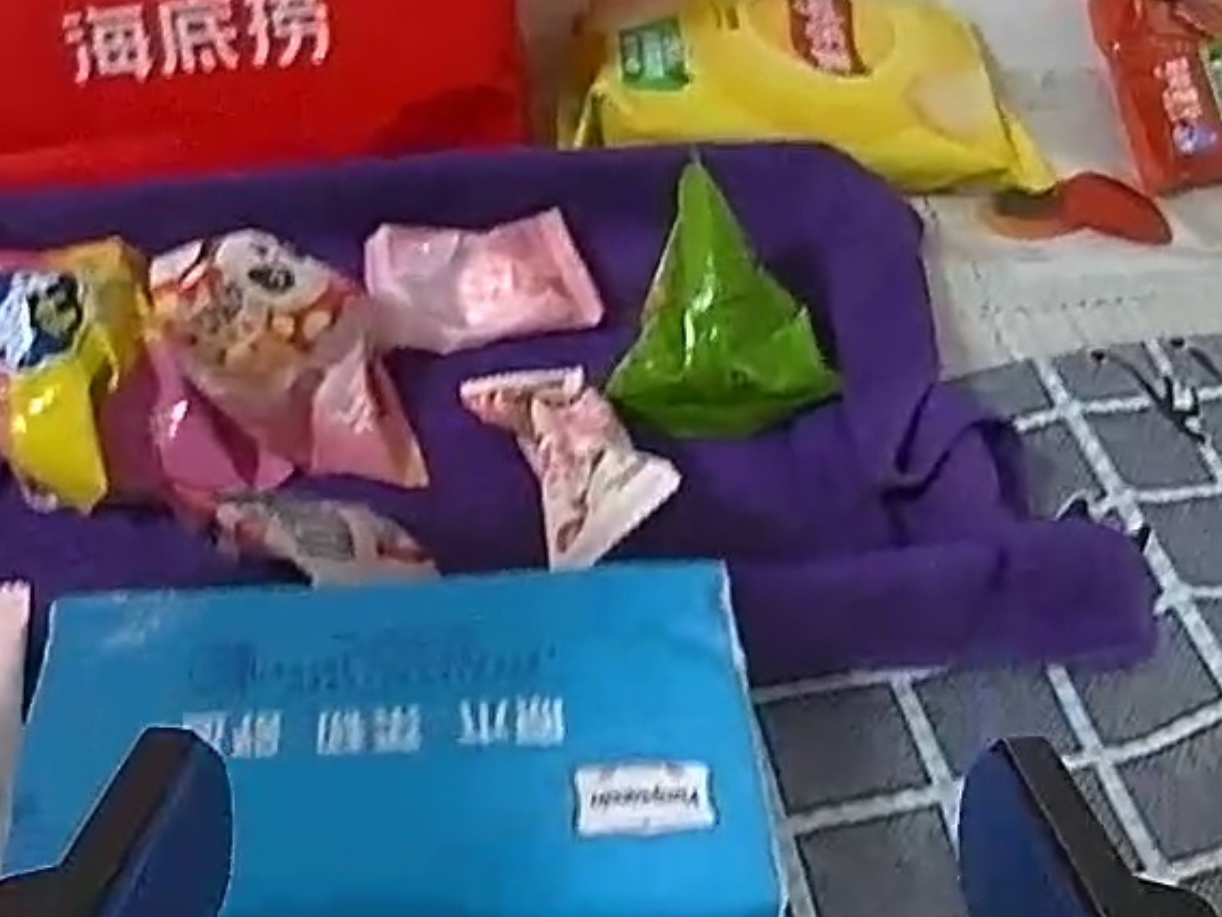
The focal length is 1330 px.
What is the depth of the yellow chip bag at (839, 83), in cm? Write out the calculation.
Actual size ~ 16.9 cm
Edges: (579, 48), (1004, 106)
Apparent size = sqrt((1004 - 579)**2 + (106 - 48)**2) = 429 px
Depth = focal length * actual size / apparent size = 1330 * 16.9 / 429 = 52.4 cm
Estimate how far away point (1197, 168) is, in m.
0.507
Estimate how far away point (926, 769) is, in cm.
31.1
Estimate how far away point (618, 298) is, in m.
0.444
